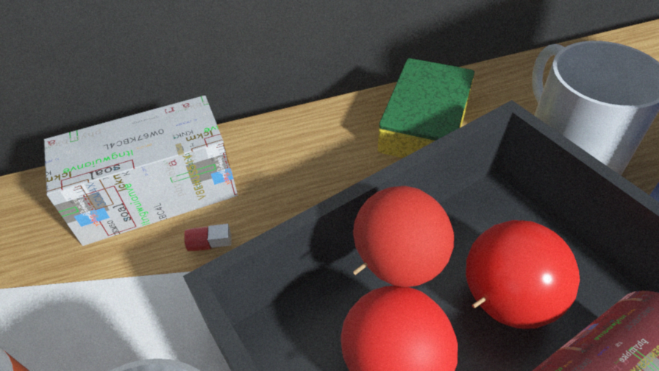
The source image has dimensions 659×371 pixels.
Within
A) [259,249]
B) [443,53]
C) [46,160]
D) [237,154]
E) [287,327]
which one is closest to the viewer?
[259,249]

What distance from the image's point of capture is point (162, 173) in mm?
418

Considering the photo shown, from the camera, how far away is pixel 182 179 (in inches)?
16.98

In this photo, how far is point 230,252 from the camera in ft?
1.12

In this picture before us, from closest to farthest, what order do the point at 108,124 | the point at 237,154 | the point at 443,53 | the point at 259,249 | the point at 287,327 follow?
the point at 259,249, the point at 287,327, the point at 108,124, the point at 237,154, the point at 443,53

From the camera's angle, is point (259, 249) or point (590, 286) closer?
point (259, 249)

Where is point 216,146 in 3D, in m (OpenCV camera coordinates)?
(-0.093, -0.032, 0.420)

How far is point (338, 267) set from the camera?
1.358 ft

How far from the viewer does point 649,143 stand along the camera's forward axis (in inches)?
19.59

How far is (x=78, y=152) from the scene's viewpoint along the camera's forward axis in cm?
41.7

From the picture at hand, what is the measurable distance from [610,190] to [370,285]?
19.1 cm

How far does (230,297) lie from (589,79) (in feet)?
1.23

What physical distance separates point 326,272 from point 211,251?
0.331 ft

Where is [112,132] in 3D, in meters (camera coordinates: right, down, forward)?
(-0.183, -0.044, 0.431)

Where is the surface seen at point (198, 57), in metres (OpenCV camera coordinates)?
(-0.140, -0.137, 0.549)

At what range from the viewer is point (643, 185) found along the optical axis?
463mm

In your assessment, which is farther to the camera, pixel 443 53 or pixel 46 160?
pixel 443 53

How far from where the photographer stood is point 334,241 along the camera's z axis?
39.1 cm

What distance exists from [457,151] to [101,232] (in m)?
0.31

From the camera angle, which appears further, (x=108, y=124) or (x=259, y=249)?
(x=108, y=124)

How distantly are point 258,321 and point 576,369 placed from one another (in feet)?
0.71

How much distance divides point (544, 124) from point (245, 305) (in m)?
0.28

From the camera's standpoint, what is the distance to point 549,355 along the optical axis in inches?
14.19
